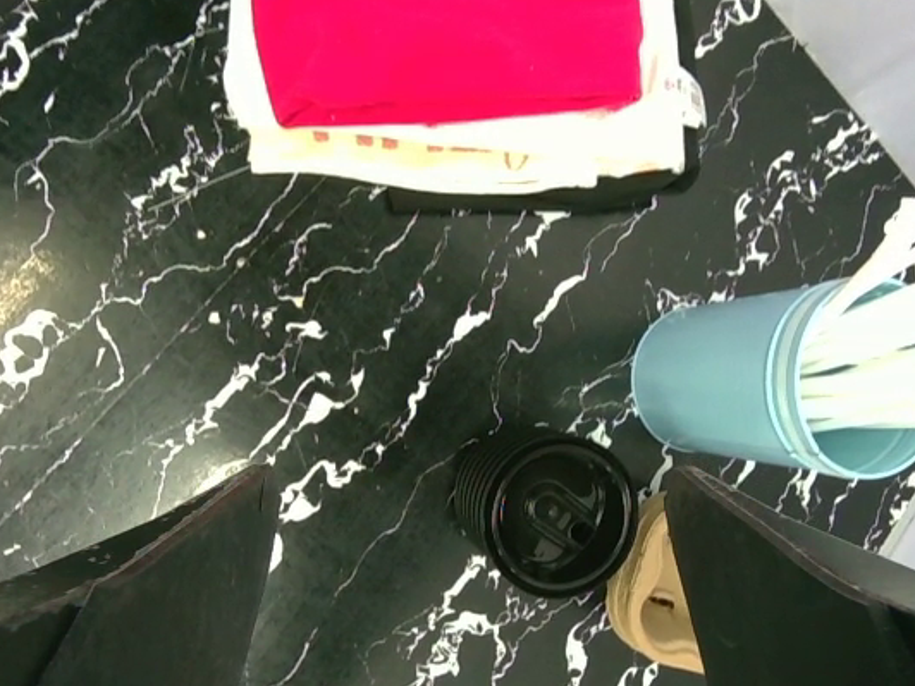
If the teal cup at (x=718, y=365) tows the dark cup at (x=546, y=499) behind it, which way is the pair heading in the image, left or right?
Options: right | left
right
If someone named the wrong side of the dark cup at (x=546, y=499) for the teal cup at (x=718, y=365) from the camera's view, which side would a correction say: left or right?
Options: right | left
right
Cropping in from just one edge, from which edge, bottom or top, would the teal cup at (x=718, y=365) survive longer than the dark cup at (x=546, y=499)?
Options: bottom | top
bottom
